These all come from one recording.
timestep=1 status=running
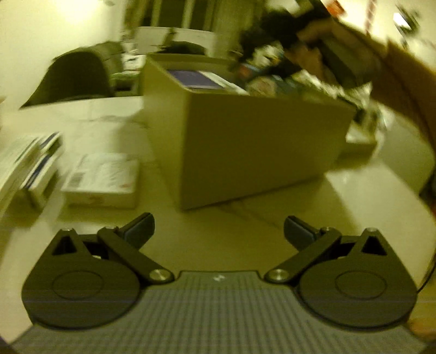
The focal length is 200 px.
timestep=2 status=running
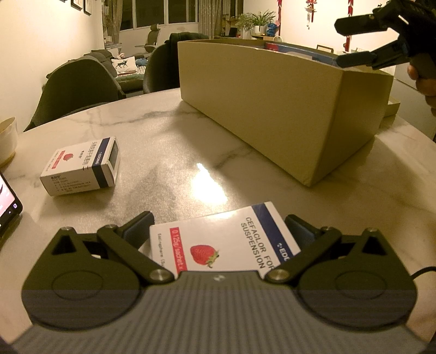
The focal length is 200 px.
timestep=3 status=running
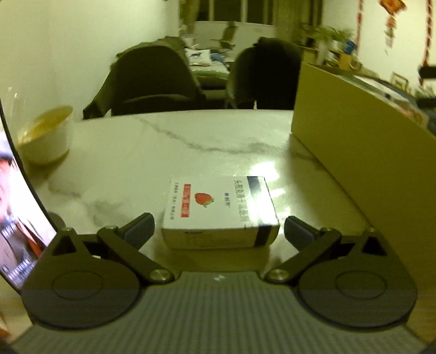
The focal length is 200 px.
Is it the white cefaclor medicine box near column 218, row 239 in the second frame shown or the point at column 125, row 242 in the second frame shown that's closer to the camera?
point at column 125, row 242 in the second frame shown

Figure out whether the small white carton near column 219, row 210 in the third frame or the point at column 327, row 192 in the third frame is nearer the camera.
small white carton near column 219, row 210 in the third frame

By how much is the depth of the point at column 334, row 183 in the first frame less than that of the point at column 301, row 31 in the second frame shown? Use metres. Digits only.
1.978

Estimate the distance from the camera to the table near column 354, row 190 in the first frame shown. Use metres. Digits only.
0.262

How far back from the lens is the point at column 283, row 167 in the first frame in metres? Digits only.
0.213

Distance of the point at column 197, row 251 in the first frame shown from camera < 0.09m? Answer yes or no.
no

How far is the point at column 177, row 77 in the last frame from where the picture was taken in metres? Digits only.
0.872

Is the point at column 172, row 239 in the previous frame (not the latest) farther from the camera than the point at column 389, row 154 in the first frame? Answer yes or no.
no

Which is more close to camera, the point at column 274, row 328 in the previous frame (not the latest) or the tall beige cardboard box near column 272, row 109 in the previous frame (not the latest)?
point at column 274, row 328 in the previous frame (not the latest)

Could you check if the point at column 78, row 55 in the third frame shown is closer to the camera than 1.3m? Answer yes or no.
yes

